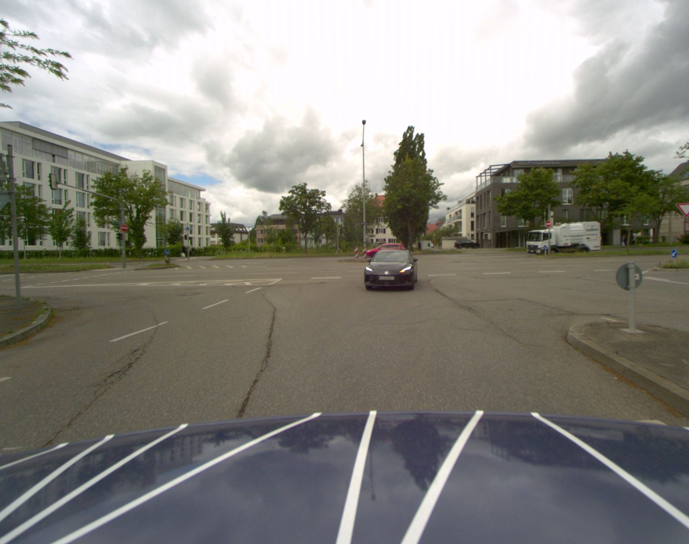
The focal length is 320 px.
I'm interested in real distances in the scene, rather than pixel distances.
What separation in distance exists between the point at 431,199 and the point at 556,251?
15.8 m

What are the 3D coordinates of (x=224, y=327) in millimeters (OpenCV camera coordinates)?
(-2543, 1193, 7229)

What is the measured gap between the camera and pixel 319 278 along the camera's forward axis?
56.8 feet

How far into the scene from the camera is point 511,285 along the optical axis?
1055 centimetres

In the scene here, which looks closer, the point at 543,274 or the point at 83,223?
the point at 543,274

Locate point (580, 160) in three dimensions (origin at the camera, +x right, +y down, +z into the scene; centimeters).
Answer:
(3103, -1459, 3762)

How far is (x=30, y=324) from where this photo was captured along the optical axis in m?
7.75

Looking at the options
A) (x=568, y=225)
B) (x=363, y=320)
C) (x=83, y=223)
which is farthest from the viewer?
(x=83, y=223)

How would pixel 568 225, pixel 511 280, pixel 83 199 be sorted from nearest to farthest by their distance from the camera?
pixel 511 280 → pixel 568 225 → pixel 83 199

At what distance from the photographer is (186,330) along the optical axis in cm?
723

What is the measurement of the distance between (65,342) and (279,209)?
1365 inches

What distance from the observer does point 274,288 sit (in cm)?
1395

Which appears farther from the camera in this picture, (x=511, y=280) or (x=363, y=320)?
(x=511, y=280)

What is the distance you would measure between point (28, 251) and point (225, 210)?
80.3 feet

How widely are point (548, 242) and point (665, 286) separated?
67.3 feet

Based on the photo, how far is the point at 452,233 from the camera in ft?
190

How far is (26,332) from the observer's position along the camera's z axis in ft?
23.6

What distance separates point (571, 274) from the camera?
12.8 meters

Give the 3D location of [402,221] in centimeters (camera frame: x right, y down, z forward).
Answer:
(786, -662, 4034)

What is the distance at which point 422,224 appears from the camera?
44.2 metres

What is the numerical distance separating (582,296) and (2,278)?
105ft

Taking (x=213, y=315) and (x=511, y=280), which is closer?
(x=213, y=315)

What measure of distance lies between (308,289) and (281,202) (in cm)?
2643
